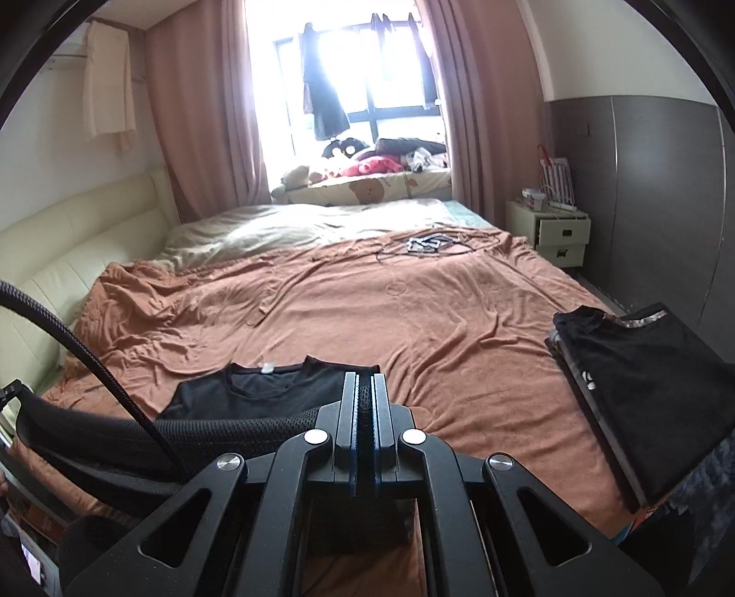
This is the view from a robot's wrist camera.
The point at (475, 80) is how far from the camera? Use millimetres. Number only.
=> 1211
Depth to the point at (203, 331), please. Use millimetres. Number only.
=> 759
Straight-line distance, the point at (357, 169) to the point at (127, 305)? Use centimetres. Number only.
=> 157.3
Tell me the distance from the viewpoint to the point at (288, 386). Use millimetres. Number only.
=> 505
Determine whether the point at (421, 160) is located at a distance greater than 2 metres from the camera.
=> nope
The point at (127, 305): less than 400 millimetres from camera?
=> nope
